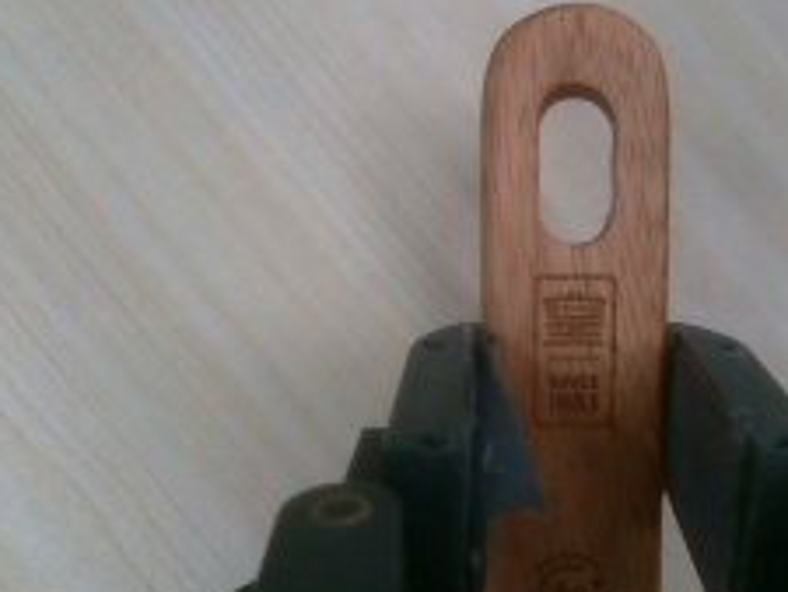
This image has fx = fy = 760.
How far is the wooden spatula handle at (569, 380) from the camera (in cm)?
9.4
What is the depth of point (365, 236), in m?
0.141
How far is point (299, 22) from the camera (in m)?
0.141
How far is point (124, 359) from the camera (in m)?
0.137
